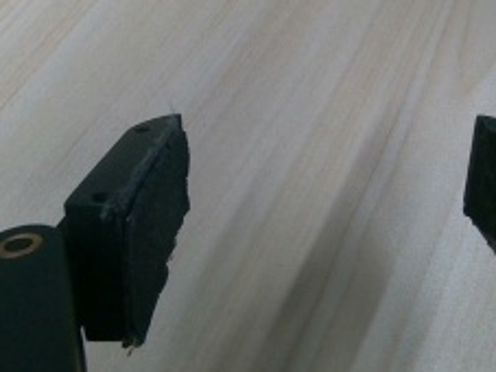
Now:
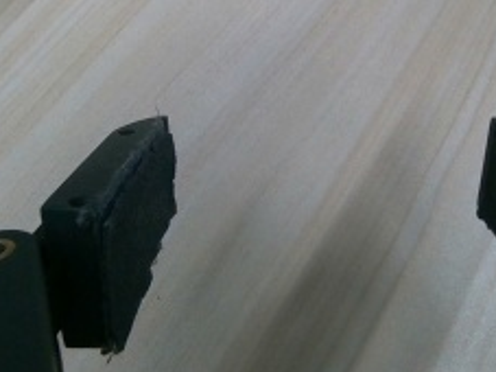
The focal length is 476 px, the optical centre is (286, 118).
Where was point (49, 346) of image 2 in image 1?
on the gripper
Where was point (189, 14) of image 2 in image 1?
[93, 66]
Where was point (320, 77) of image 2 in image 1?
[235, 126]
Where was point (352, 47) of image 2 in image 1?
[269, 90]
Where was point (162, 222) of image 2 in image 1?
on the gripper
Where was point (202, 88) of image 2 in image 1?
hidden
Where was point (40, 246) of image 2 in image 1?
on the gripper
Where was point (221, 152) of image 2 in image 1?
hidden
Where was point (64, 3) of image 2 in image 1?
out of view
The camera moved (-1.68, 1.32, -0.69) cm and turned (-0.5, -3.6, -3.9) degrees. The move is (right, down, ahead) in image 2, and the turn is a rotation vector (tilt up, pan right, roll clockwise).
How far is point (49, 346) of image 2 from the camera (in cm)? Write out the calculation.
Same point in image 1: it moves with the camera, so can't triangulate
Estimated depth ≈ 4.9 cm
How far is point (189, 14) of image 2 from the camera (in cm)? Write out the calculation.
Same point in image 1: (93, 66)
Lens distortion: small
Without the rotation = (93, 66) rotated by (0.5, 3.6, 3.9) degrees = (131, 51)
Disparity in x = 131 − 189 = -58 px
Pixels from centre = 131 − 286 = -155 px
Depth = (focal length × move right − pixels from centre × move ahead) / disparity = (476 × (-1.68) − (-155) × (-0.69)) / (-58) = (-799.68 − 106.95) / (-58) = -906.63 / (-58) = 15.6 cm
